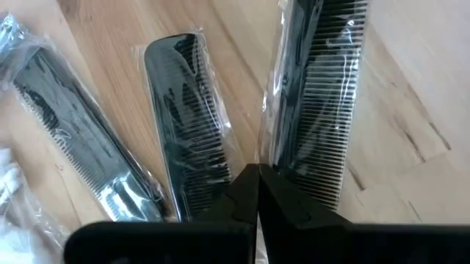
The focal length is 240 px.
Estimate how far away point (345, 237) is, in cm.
3.7
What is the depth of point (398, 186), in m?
0.086
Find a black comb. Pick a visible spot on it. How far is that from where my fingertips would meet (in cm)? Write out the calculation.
Where the fingertips would meet: at (257, 173), depth ≈ 10.9 cm
Black comb: at (319, 129), depth ≈ 9.8 cm
Forward = object depth − fingertip depth = 9.8 − 10.9 = -1.1 cm
Right of the fingertips ≈ 2.4 cm
Down from the fingertips ≈ -2.0 cm
Distance = √(forward² + right² + down²) = √((-1.1)² + 2.4² + (-2.0)²) = 3.3 cm
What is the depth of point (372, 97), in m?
0.092
